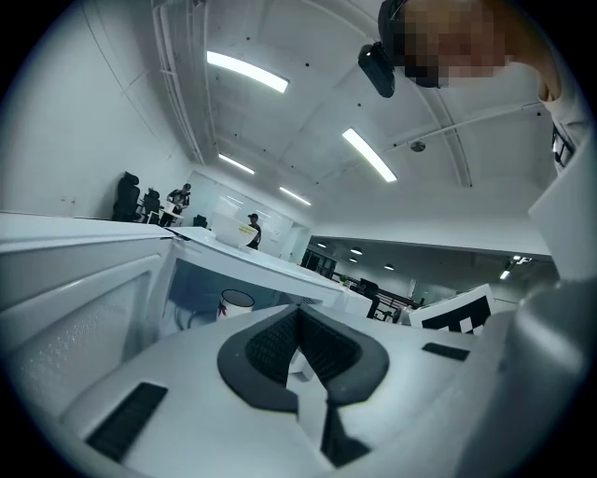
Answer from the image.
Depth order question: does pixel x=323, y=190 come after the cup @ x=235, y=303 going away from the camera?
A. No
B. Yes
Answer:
B. Yes
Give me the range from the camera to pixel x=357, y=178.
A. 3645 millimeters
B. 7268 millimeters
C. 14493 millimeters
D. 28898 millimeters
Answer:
A. 3645 millimeters
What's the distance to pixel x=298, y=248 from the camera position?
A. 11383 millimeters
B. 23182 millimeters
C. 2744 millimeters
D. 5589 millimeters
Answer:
D. 5589 millimeters
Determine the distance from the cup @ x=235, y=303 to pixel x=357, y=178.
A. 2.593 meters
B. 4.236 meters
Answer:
B. 4.236 meters
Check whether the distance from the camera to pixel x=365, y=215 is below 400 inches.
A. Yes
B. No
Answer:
A. Yes
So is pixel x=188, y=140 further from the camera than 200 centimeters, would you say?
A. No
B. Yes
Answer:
B. Yes
